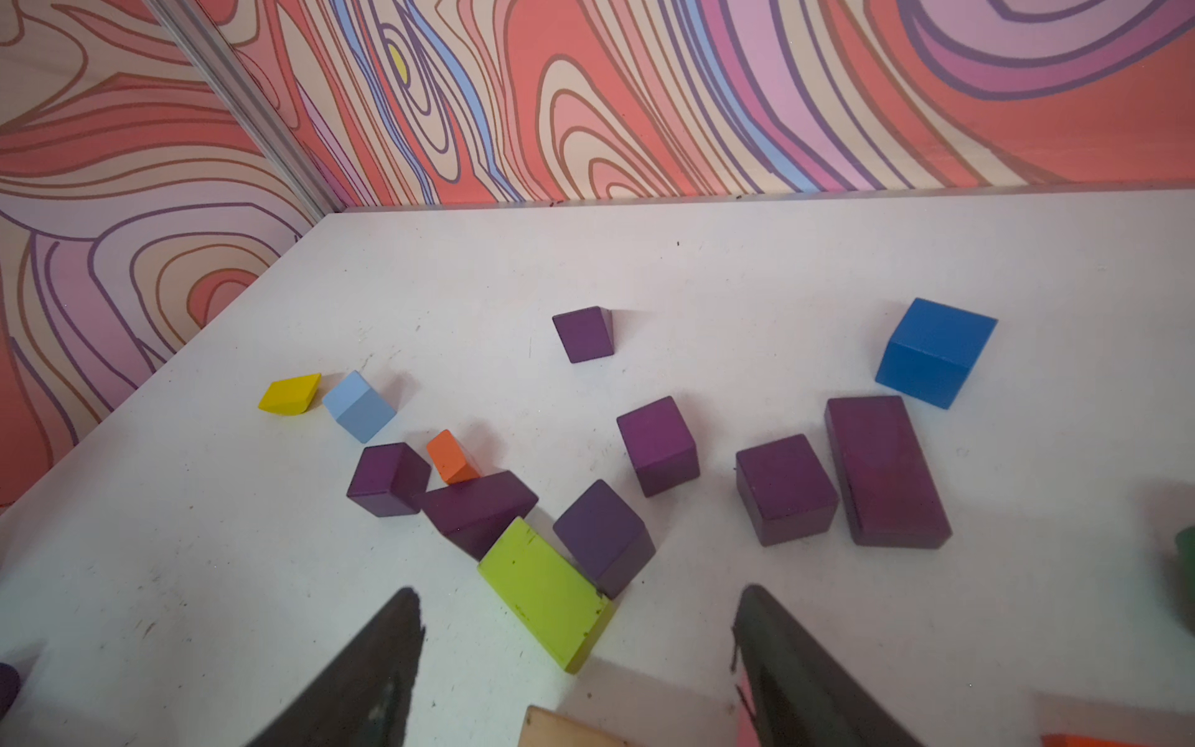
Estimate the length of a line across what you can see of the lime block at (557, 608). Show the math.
Actual span ~ 6.2 cm
Edges: (492, 548), (595, 643)
Span in the image = sqrt((595 - 492)**2 + (643 - 548)**2) = 140 px
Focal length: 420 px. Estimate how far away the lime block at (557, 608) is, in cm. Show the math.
Depth = focal length * actual span / span in the image = 420 * 6.2 / 140 = 18.6 cm
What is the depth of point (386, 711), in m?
0.081
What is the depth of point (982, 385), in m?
0.196
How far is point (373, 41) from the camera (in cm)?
42.2
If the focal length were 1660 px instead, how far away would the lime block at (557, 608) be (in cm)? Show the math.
Depth = focal length * actual span / span in the image = 1660 * 6.2 / 140 = 73.5 cm
